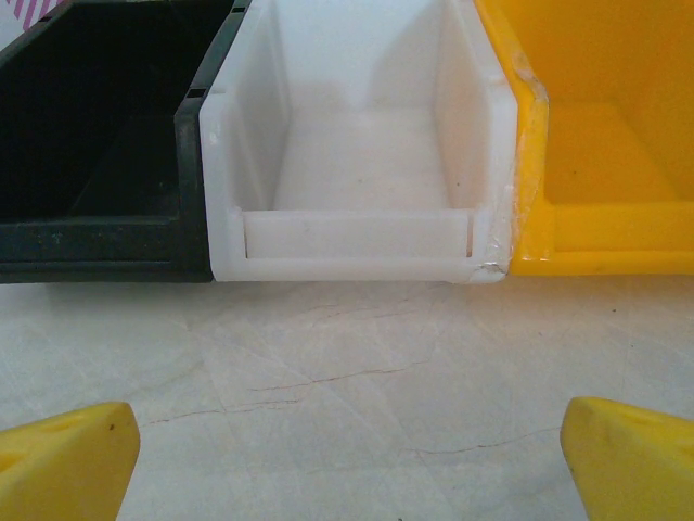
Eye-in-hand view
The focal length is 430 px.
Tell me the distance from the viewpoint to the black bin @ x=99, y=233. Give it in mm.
About 179 millimeters.
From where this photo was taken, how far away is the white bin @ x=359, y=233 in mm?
About 173 millimeters.
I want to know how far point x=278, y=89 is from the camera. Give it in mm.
About 260 millimeters.
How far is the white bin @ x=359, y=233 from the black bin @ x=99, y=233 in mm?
About 110 millimeters.
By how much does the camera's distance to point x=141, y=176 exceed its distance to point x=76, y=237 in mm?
About 88 millimeters.
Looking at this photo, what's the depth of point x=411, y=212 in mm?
About 174 millimeters.
